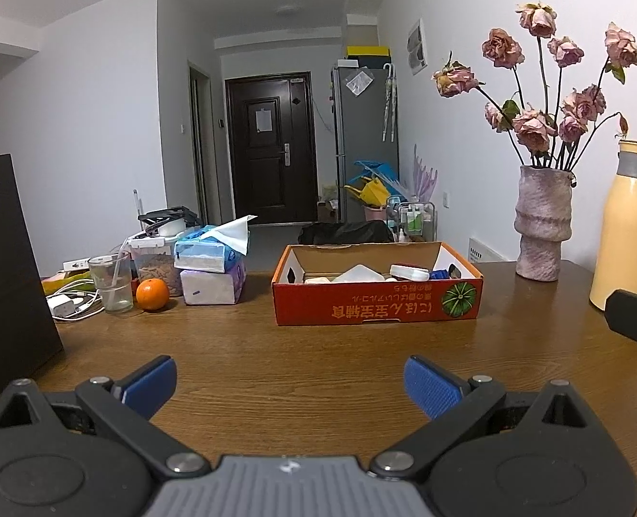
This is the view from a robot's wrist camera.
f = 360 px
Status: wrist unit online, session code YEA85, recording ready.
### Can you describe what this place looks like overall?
It looks like a home interior seen across a brown wooden table, with white walls and a dark door at the back. The table holds an open red box, tissue packs, an orange fruit, a glass and a vase of dusty pink flowers. A tall grey fridge stands near the door with items piled on top.

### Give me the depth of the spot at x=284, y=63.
4343 mm

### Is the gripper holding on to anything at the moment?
No, its blue-padded jaws are open with nothing between them.

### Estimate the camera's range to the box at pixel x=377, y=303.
531 mm

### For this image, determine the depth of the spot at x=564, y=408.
80 mm

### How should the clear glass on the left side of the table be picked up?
Grip it gently around its sides and keep it upright, since it may break and there seems to be something standing in it.

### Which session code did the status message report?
The session code is YEA85.

